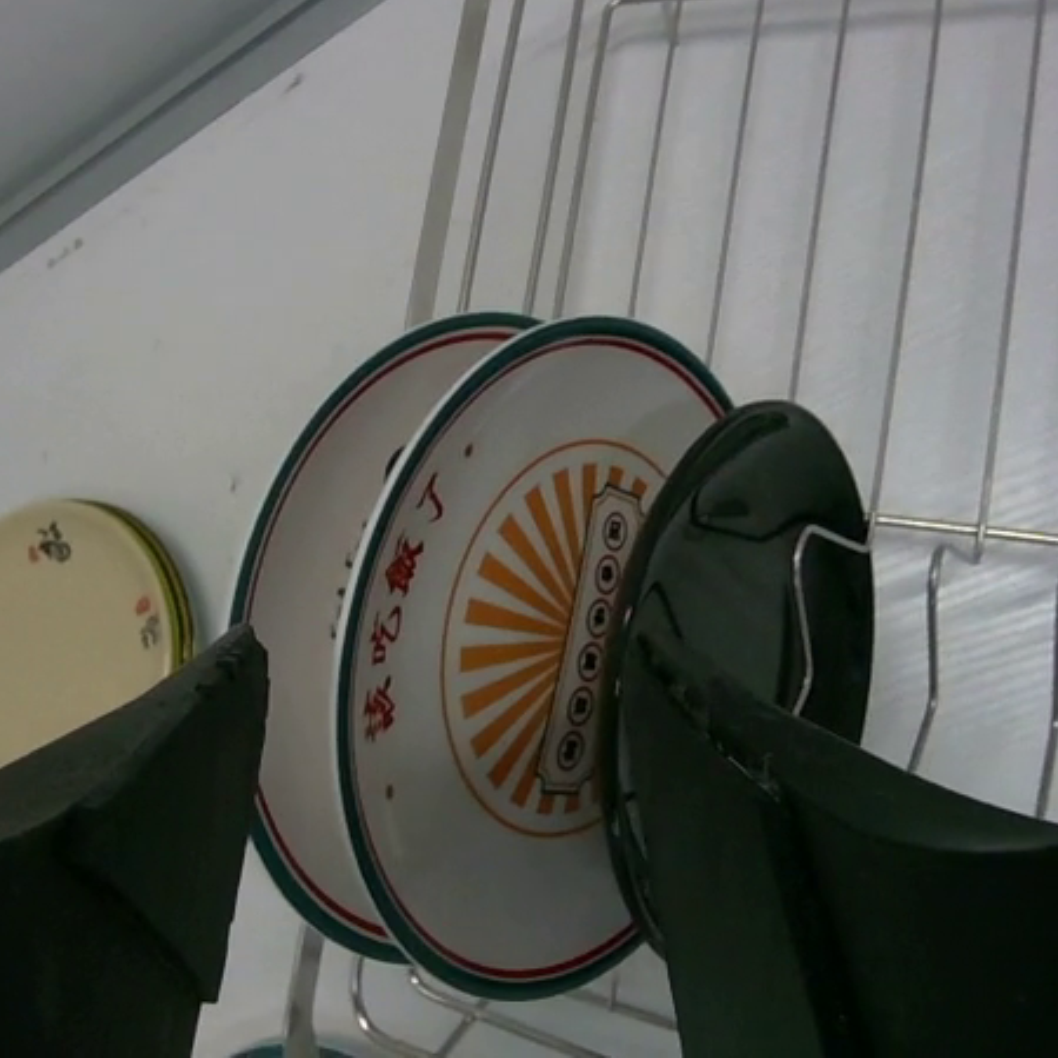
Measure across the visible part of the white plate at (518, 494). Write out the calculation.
Real span: about 15.6 cm
Edges: (454, 984), (567, 321)
Span in the image = sqrt((567 - 454)^2 + (984 - 321)^2) = 673 px
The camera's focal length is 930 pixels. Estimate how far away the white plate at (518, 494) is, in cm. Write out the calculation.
Depth = focal length * real span / span in the image = 930 * 15.6 / 673 = 21.6 cm
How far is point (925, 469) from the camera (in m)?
0.300
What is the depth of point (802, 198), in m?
0.330
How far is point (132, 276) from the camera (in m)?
0.452
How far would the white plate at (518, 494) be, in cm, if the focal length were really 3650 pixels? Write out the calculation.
Depth = focal length * real span / span in the image = 3650 * 15.6 / 673 = 84.6 cm
